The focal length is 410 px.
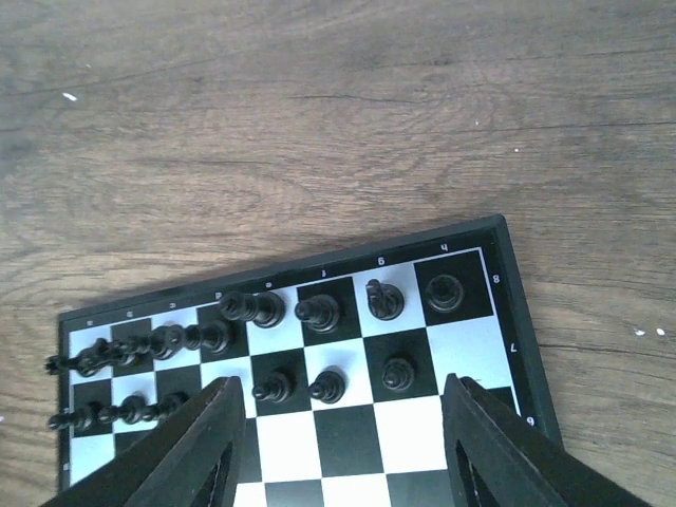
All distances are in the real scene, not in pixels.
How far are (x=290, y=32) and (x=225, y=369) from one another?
219 millimetres

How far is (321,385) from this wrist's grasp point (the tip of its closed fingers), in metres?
0.097

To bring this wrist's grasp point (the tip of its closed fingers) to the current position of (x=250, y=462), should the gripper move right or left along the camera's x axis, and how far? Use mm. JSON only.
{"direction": "left", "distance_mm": 45}

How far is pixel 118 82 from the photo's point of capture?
315mm

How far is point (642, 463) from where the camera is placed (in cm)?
17.6

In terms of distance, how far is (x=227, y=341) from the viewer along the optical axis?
0.222 m

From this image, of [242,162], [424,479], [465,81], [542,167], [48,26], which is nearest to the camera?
[424,479]

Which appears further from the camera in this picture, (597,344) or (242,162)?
(242,162)

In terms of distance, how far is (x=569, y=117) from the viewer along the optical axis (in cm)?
21.1

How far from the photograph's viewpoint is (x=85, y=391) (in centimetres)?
25.1

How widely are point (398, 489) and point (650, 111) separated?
218 mm

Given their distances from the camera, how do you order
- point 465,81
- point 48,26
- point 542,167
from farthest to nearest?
point 48,26 > point 465,81 > point 542,167

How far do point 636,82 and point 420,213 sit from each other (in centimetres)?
12.4

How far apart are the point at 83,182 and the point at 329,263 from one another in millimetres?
214

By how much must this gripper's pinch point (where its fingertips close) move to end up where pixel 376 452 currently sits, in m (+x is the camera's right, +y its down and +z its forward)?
(0.018, 0.060, 0.098)

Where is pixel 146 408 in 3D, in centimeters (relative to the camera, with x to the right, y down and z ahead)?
(-9.8, 8.0, 21.2)

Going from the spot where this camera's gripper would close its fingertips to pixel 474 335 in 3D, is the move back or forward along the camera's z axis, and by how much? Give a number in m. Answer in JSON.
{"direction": "forward", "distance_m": 0.095}

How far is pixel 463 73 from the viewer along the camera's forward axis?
0.232 meters

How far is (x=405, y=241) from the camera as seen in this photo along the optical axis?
0.208m

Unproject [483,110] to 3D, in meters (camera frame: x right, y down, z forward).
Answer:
(0.081, -0.079, 0.225)

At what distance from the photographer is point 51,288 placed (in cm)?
29.7

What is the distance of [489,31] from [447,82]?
0.123 ft

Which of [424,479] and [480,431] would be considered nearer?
[480,431]

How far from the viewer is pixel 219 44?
291 mm

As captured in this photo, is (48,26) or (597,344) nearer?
(597,344)

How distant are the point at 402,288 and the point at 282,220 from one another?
0.089 meters

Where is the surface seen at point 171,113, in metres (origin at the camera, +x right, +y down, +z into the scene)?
(-0.117, -0.100, 0.293)
